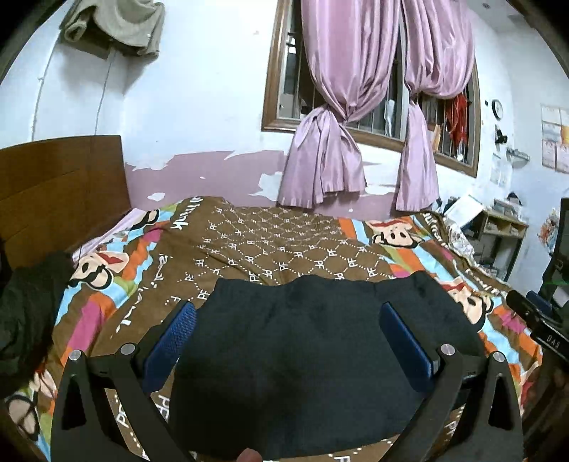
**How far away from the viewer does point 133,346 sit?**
6.2 centimeters.

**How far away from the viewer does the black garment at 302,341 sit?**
24.2 centimeters.

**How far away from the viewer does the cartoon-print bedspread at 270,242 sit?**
71.9 centimeters.

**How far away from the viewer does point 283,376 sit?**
20.5 centimeters.

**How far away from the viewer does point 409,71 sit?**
83.9 centimeters.

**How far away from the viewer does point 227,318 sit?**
26.2 centimeters.

